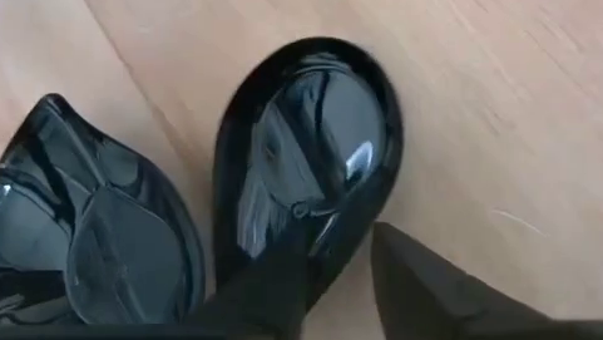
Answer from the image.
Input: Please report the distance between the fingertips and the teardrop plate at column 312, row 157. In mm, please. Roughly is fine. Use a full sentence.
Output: The gap from the gripper tips to the teardrop plate at column 312, row 157 is around 24 mm.
